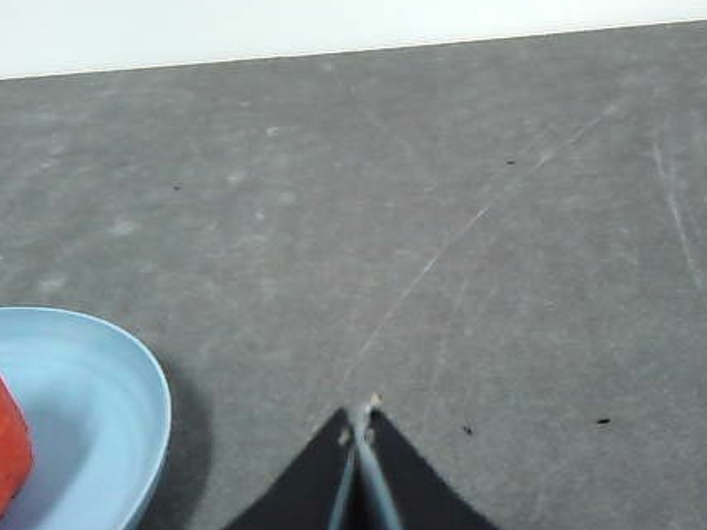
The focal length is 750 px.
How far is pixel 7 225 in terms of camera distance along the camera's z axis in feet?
1.57

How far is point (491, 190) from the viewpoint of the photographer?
46.3 cm

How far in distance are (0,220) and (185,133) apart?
15.8cm

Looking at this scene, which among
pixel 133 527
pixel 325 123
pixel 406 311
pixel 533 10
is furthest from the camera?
pixel 533 10

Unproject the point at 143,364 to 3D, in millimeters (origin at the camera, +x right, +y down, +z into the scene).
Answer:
(-87, 42, 312)

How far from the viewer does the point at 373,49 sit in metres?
0.74

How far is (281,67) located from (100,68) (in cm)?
18.7

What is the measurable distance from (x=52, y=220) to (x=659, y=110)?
42.5cm

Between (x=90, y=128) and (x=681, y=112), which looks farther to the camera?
(x=90, y=128)

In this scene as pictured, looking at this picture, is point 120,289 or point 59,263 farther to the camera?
point 59,263

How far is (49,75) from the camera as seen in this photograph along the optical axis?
29.59 inches

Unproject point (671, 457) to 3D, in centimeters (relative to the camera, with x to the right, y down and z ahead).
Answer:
(11.6, 7.0, 27.2)

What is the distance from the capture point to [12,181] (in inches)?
21.10

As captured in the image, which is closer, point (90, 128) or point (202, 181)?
point (202, 181)

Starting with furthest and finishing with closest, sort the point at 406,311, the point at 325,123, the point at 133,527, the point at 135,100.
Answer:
the point at 135,100 > the point at 325,123 > the point at 406,311 > the point at 133,527

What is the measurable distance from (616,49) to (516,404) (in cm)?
47.8

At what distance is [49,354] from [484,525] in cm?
29.4

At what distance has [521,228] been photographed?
1.377 feet

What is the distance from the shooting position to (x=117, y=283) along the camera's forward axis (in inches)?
16.09

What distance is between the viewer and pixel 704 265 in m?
0.37

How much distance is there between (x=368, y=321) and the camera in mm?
359

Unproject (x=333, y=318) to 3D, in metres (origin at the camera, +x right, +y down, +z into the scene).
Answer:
(-0.010, 0.026, 0.364)

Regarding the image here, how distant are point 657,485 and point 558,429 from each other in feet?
0.13
